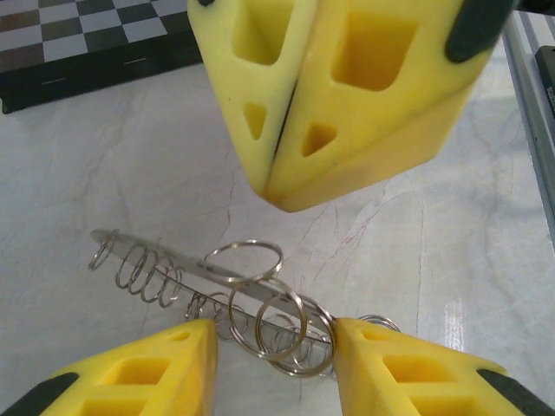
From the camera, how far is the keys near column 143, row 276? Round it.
approx. 23 centimetres
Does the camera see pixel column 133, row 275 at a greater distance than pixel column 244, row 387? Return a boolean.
true
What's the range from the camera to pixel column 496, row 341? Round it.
approx. 21 centimetres
